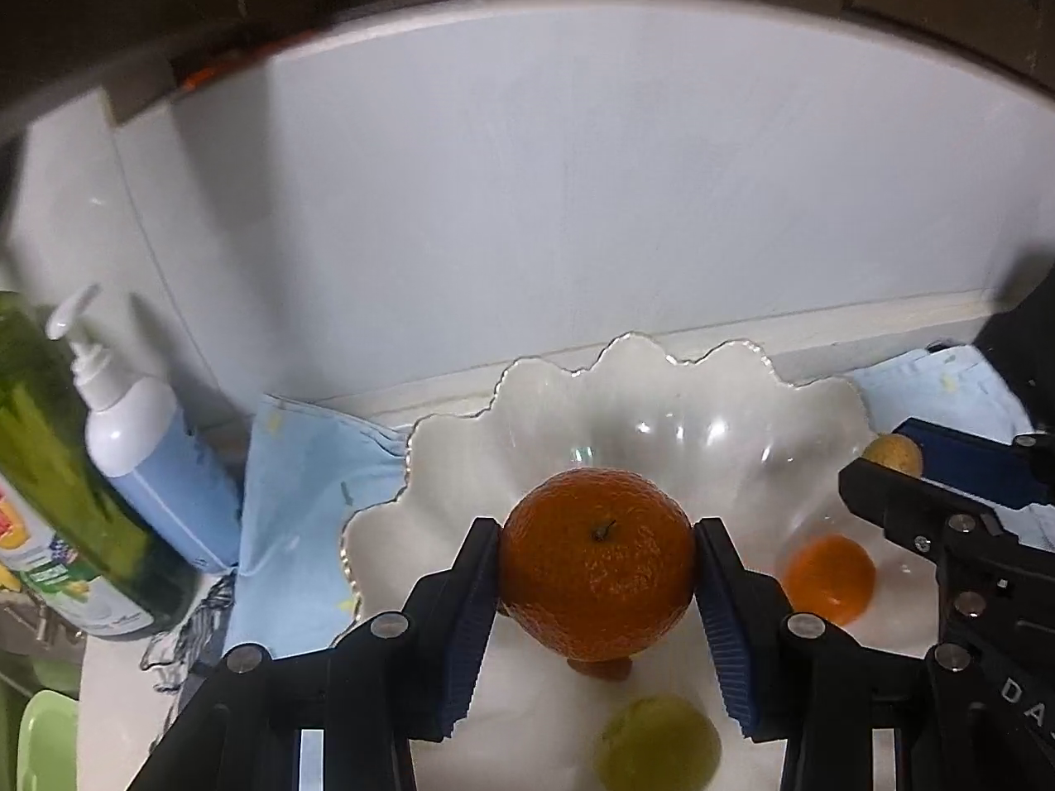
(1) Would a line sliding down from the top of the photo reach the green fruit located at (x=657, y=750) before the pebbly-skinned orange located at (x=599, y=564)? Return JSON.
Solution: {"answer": "no"}
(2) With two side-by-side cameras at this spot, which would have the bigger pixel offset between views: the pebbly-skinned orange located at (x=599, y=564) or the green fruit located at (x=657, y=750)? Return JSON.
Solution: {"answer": "the pebbly-skinned orange"}
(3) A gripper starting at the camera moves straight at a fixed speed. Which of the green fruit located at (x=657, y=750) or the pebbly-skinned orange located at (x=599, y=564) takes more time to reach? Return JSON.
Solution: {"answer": "the green fruit"}
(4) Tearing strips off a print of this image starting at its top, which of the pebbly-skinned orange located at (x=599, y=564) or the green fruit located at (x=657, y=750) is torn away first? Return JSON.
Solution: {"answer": "the pebbly-skinned orange"}
